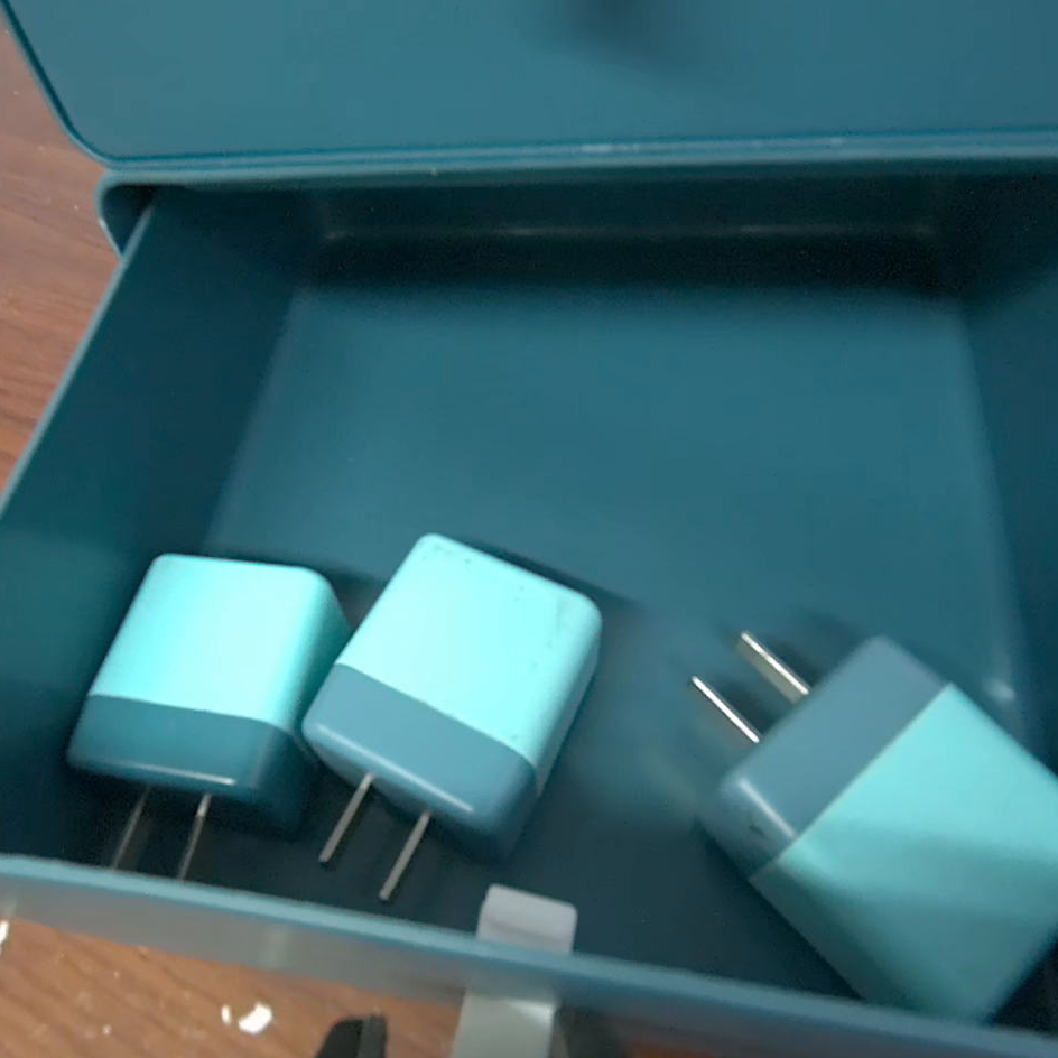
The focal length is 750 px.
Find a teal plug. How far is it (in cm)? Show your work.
Location: (889, 817)
Opposite edges: (782, 914), (973, 703)
Size in pixels = √((973 - 782)² + (914 - 703)²) = 285 px
True size ≈ 4.4 cm
Distance = focal length · true size / size in pixels = 750 · 4.4 / 285 = 11.6 cm
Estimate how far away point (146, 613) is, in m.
0.15
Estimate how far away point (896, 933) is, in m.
0.11
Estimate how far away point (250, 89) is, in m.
0.12
